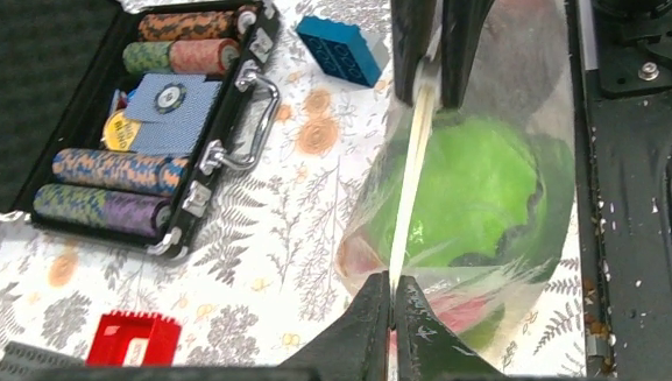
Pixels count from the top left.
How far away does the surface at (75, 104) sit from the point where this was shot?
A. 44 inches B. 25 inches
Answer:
B.
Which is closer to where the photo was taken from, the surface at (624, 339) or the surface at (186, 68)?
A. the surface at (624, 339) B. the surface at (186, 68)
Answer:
A.
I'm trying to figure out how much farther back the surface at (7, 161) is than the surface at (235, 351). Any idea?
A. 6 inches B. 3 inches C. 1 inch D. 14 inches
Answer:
A.
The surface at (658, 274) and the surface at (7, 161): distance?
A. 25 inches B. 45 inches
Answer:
A.
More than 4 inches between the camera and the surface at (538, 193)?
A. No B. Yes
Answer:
B.
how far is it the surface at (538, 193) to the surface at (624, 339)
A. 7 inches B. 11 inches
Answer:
A.
